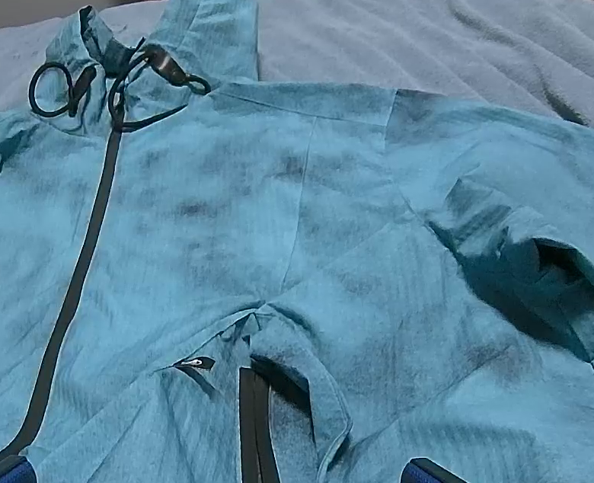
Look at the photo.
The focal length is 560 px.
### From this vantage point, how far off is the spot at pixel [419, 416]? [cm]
Depth: 26.9 centimetres.

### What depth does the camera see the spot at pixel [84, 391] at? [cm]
Roughly 30.5 centimetres.

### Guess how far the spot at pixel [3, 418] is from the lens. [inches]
Estimated at 11.7 inches.

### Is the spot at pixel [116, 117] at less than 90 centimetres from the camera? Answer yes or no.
Yes

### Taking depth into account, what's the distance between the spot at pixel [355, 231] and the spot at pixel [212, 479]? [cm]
Best guess: 21.6 centimetres.

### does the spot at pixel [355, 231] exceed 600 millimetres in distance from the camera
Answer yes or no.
No

